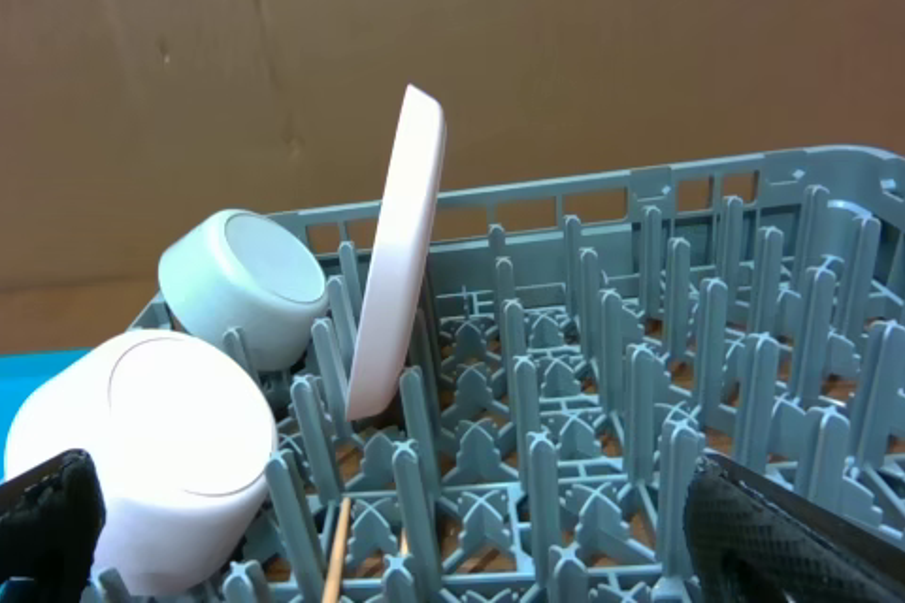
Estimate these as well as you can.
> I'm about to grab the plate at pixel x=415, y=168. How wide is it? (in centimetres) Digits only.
2.3
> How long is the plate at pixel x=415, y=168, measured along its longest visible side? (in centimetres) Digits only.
15.0
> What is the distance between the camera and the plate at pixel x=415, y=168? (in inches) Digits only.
10.4
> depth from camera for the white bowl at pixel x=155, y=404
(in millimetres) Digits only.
265
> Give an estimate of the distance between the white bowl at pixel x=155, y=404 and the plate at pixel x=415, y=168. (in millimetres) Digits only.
152
